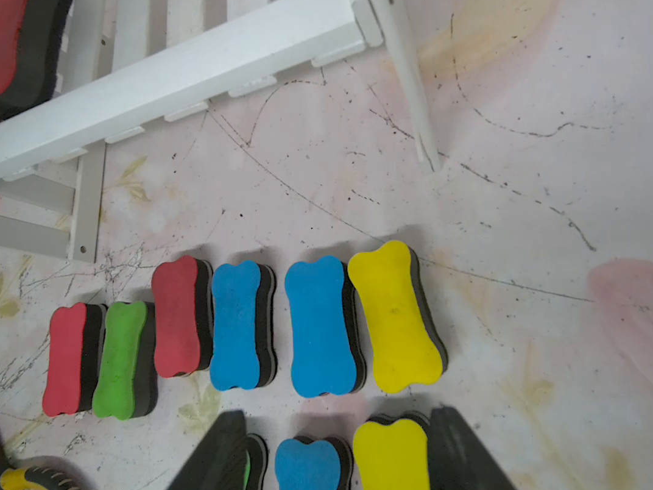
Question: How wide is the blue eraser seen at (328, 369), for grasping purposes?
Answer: 38 millimeters

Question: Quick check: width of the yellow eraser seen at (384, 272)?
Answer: 33 millimeters

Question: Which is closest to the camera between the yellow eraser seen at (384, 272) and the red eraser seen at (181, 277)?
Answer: the yellow eraser

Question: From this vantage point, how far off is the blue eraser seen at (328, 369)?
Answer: 225 millimeters

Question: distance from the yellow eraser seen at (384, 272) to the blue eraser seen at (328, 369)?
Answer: 58 millimeters

